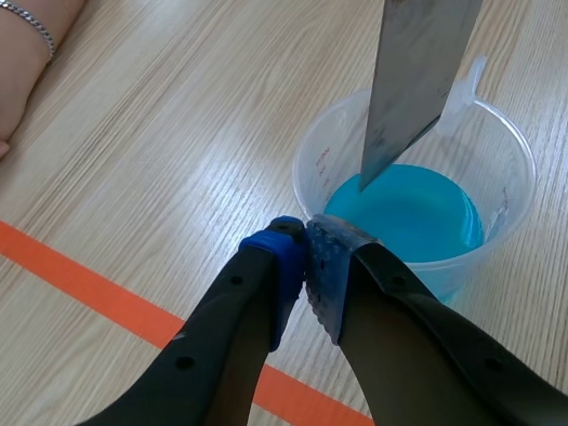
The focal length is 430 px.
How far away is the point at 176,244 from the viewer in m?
0.273

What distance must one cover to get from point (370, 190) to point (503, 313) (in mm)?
93

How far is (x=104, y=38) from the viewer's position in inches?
16.09

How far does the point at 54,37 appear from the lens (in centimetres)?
39.4

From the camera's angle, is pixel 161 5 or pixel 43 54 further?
pixel 161 5

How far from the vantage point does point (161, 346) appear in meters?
0.239

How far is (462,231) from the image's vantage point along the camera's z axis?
0.218 m

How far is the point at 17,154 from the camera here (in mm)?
344

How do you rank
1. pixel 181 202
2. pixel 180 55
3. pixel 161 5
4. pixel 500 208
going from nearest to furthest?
pixel 500 208, pixel 181 202, pixel 180 55, pixel 161 5

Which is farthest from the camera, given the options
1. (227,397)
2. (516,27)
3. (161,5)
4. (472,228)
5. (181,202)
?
(161,5)

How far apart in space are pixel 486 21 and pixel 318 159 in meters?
0.223

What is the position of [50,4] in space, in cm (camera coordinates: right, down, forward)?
(-22.1, -19.8, 39.4)

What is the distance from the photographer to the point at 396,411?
3.29 inches

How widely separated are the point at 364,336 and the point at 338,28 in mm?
319

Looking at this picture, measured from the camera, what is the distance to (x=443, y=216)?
9.06 inches

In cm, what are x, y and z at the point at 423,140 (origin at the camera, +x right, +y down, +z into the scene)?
(7.2, -3.8, 22.1)

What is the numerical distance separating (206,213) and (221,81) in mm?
126

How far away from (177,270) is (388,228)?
0.130 meters

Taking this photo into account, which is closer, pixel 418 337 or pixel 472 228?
pixel 418 337

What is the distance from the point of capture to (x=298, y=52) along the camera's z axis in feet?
1.146

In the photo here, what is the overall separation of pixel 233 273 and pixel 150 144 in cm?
25.7

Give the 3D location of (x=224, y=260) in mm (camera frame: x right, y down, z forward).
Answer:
(-37, 29, 262)
